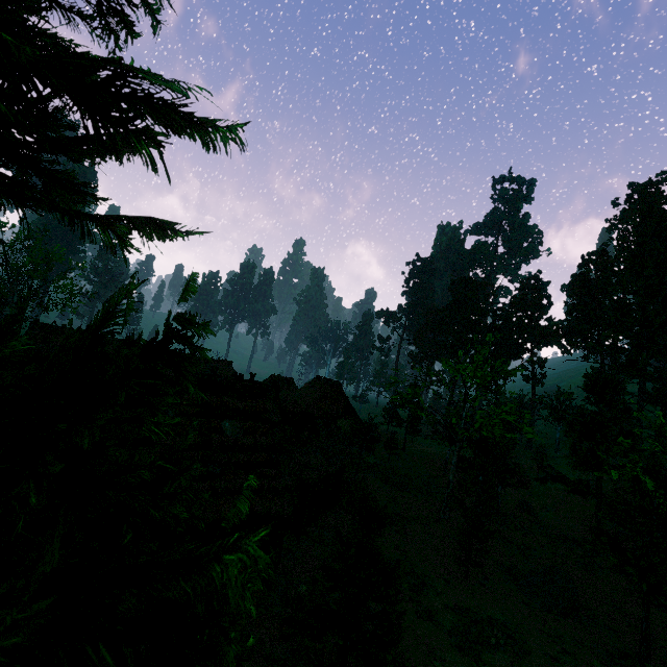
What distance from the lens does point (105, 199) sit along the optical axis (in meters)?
1.41

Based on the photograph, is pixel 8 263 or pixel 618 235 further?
pixel 618 235

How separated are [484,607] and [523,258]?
258 feet

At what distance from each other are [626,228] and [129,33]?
69997 mm

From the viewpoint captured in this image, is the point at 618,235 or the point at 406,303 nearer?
the point at 618,235

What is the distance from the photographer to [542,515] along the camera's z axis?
3219 centimetres

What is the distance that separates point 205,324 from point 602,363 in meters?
59.1

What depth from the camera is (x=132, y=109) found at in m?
1.23

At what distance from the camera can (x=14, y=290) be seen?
111 feet

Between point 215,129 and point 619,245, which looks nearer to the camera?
point 215,129

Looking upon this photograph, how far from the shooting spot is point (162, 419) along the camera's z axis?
1.71 m

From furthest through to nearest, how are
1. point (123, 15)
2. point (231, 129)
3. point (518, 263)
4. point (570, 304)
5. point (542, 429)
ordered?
point (518, 263) → point (542, 429) → point (570, 304) → point (231, 129) → point (123, 15)

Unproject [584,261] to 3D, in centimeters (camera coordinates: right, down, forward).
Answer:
(3809, -1101, 5069)

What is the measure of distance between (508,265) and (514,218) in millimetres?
10722

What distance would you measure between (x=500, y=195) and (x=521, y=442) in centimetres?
5525

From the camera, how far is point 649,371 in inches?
1459

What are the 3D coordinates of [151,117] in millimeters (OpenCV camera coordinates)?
(-686, -816, 1259)

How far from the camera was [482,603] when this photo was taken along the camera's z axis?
54.0ft

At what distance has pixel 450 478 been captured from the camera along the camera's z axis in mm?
26312

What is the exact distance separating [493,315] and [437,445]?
25.3m

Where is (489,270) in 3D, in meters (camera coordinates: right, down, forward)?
(34.83, -14.10, 74.56)

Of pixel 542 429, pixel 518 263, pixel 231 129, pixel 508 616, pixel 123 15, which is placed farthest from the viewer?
pixel 518 263

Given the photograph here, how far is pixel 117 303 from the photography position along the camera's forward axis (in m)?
1.42
